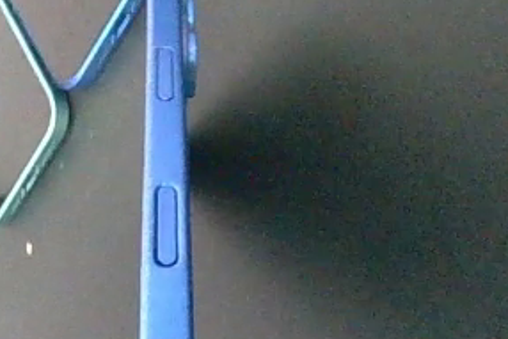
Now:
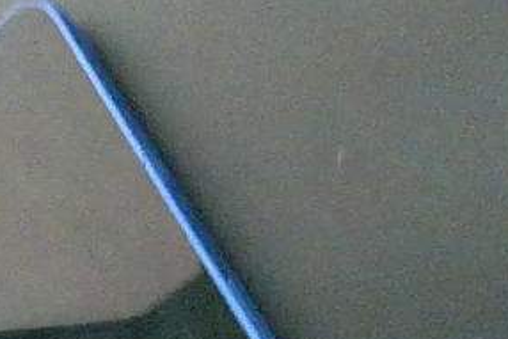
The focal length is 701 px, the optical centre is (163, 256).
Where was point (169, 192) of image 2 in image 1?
out of view
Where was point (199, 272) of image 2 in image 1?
out of view
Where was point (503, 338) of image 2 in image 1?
out of view
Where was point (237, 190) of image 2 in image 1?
out of view
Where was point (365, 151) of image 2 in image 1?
out of view
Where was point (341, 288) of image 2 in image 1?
out of view
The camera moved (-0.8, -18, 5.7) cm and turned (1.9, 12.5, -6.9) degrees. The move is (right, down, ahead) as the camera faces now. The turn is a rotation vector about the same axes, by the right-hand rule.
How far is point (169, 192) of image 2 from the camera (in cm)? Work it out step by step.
Same point in image 1: out of view, so can't triangulate
Depth by eye ~ 14.8 cm
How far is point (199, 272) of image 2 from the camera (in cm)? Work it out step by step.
Same point in image 1: out of view, so can't triangulate
Depth by eye ~ 14.5 cm
